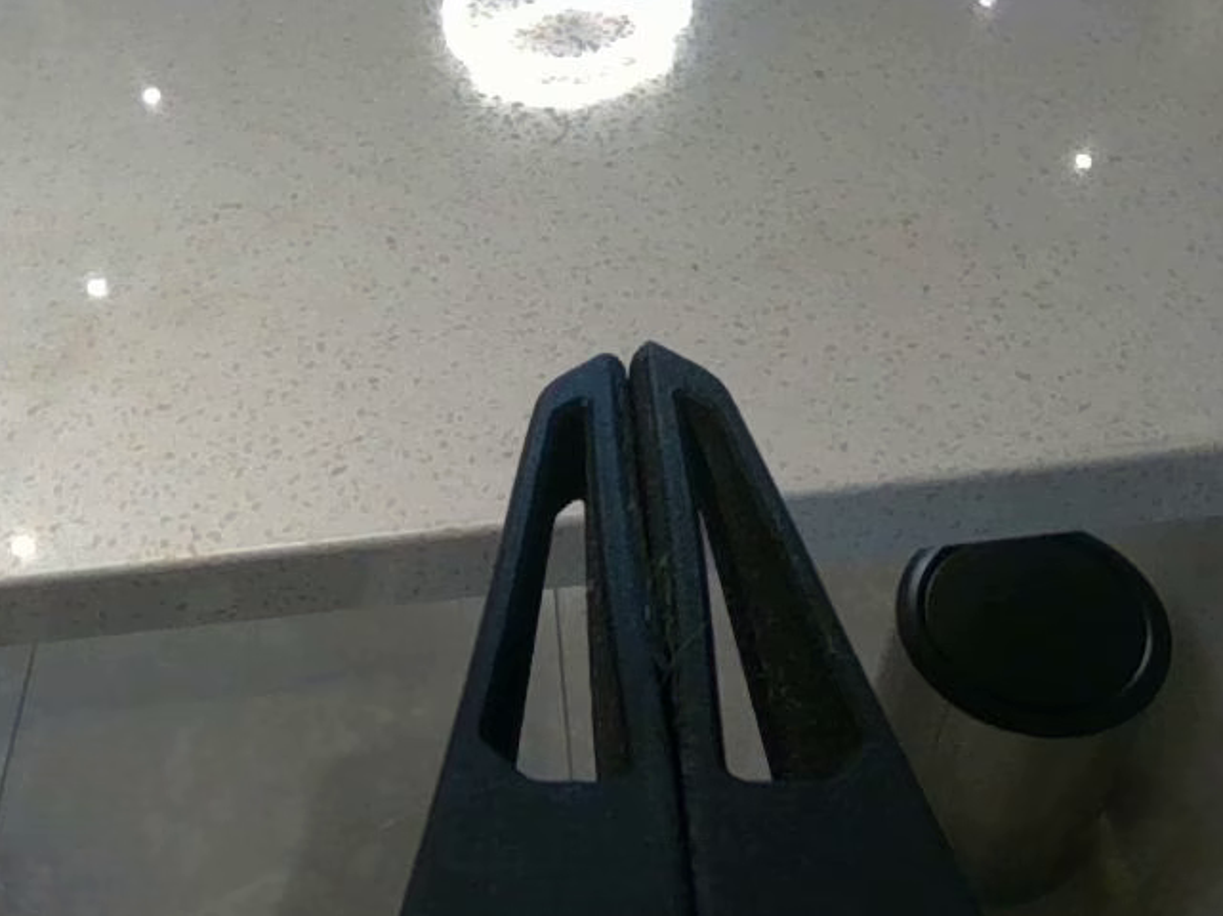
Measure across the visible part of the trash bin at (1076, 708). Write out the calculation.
Physical size ≈ 15.7 cm
Edge pixels: (939, 731), (1156, 695)
Apparent size = sqrt((1156 - 939)^2 + (731 - 695)^2) = 220 px
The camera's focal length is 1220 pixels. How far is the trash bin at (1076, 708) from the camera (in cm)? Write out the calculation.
Distance = focal length * physical size / apparent size = 1220 * 15.7 / 220 = 87.1 cm
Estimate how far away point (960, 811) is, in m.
0.988
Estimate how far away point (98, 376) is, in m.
0.450
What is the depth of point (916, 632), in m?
0.938
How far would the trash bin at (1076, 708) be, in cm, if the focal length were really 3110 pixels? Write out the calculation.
Distance = focal length * physical size / apparent size = 3110 * 15.7 / 220 = 221.9 cm
